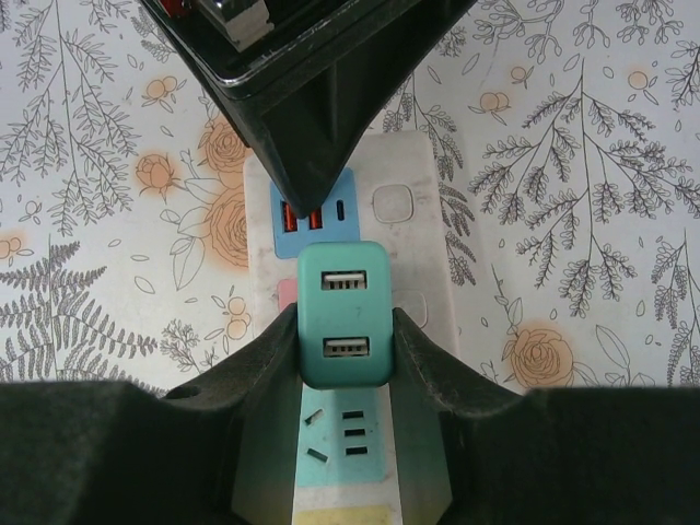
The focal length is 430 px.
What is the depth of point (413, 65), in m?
0.126
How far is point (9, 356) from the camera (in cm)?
20.1
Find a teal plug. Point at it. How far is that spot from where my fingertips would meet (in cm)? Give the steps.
Where the fingertips would meet: at (347, 316), depth ≈ 14.9 cm
Teal plug: at (346, 322), depth ≈ 11.6 cm
Forward = object depth − fingertip depth = 11.6 − 14.9 = -3.3 cm
Right of the fingertips ≈ 0.0 cm
Down from the fingertips ≈ -0.3 cm
Distance = √(forward² + right² + down²) = √((-3.3)² + 0.0² + (-0.3)²) = 3.3 cm
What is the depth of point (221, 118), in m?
0.214
